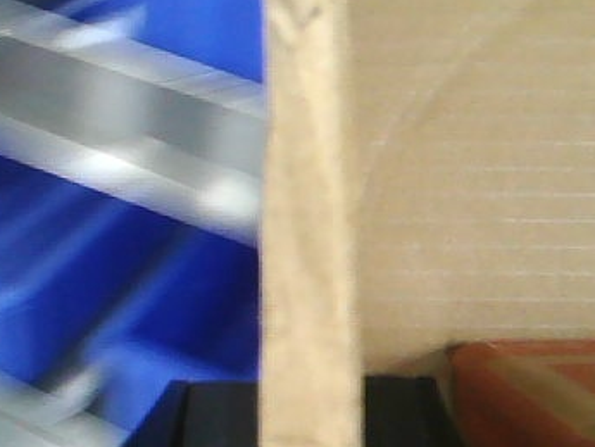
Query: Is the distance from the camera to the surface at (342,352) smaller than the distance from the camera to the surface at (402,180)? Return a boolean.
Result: true
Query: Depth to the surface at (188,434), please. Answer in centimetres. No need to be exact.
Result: 10 centimetres
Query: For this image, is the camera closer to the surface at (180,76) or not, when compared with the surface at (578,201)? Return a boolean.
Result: false
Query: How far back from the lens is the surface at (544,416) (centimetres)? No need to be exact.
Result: 14 centimetres
